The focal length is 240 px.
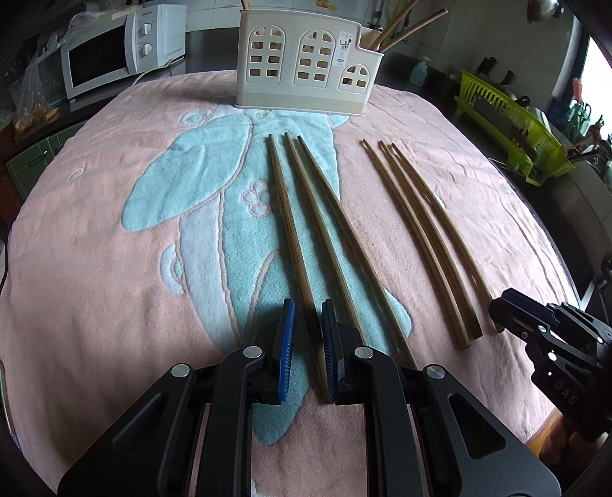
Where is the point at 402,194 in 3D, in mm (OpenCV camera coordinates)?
(90, -50, 210)

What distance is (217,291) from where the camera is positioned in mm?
128

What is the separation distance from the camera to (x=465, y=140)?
1.265 feet

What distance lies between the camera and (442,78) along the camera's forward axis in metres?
0.733

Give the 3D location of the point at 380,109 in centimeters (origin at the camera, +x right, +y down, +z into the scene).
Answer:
(12.8, -24.6, 35.6)

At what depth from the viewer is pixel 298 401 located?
10.0cm

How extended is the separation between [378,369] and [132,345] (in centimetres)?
12.4

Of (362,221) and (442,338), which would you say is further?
(362,221)

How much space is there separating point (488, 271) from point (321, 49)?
31.0 cm

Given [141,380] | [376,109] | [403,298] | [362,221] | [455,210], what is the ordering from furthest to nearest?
[376,109], [455,210], [362,221], [403,298], [141,380]

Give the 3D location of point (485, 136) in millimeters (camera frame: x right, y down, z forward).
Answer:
(577, -360, 543)

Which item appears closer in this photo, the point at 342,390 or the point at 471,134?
the point at 342,390

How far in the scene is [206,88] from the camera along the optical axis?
31.5 centimetres

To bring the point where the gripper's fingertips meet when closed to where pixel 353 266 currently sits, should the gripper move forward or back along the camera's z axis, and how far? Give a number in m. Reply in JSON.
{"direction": "forward", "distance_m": 0.022}

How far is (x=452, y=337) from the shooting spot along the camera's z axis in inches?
5.19

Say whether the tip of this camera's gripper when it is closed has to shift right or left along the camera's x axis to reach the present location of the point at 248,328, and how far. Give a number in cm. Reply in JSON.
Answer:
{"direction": "left", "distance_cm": 3.2}

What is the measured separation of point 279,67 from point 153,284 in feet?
0.907

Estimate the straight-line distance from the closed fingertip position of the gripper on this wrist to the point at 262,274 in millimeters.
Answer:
34

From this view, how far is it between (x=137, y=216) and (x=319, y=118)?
0.243 meters

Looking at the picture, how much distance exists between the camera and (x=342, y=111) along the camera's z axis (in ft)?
0.972

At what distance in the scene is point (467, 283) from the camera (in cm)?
16.0

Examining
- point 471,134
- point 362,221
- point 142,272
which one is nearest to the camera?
point 142,272

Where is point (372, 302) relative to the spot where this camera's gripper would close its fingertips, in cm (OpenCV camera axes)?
(4.0, -0.1, 0.9)

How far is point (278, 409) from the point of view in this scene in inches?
3.78

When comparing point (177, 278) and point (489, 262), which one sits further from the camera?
point (489, 262)

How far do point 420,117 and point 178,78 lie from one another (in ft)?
1.734

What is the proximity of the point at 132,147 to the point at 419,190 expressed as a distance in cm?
31.6
